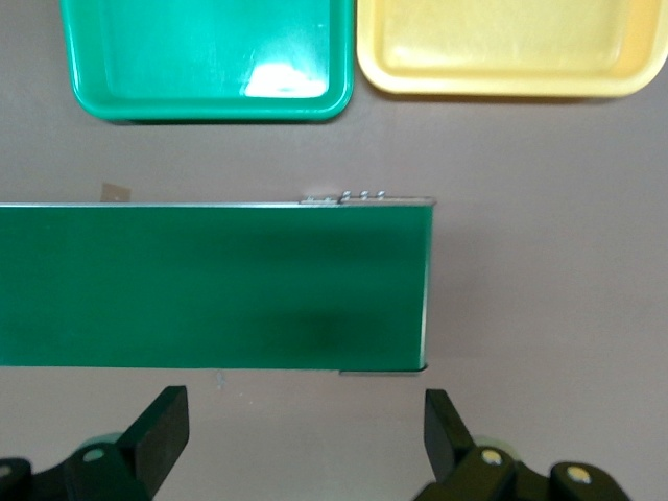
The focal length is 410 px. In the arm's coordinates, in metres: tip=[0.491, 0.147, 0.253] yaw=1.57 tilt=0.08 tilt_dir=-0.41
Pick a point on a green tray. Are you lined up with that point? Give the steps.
Green tray: at (151, 60)
Going straight down, the gripper lands at: (328, 280)
Offset right in the image ≈ -0.164 m
Offset up in the image ≈ 0.199 m
Image right, in the arm's axes = (cos(yaw), sin(yaw)) = (cos(1.57), sin(1.57)) = (0.001, 1.000)
Image up, in the arm's axes = (-sin(yaw), cos(yaw)) = (-1.000, 0.001)
Move = offset right × image right + offset up × image up = -0.164 × (0.001, 1.000) + 0.199 × (-1.000, 0.001) = (-0.199, -0.164) m
Goal = tip + move = (0.491, 0.147) + (-0.199, -0.164) = (0.292, -0.017) m
Length of the move = √((-0.199)² + (-0.164)²) = 0.258 m
Lined up (within 0.02 m)? 0.258 ≥ 0.02, so no
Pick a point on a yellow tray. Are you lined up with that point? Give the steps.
Yellow tray: at (487, 47)
Going straight down, the gripper lands at: (328, 280)
Offset right in the image ≈ 0.147 m
Offset up in the image ≈ 0.202 m
Image right, in the arm's axes = (cos(yaw), sin(yaw)) = (cos(1.57), sin(1.57)) = (0.001, 1.000)
Image up, in the arm's axes = (-sin(yaw), cos(yaw)) = (-1.000, 0.001)
Move = offset right × image right + offset up × image up = 0.147 × (0.001, 1.000) + 0.202 × (-1.000, 0.001) = (-0.202, 0.147) m
Goal = tip + move = (0.491, 0.147) + (-0.202, 0.147) = (0.289, 0.294) m
Length of the move = √((-0.202)² + 0.147²) = 0.250 m
Lined up (within 0.02 m)? 0.250 ≥ 0.02, so no
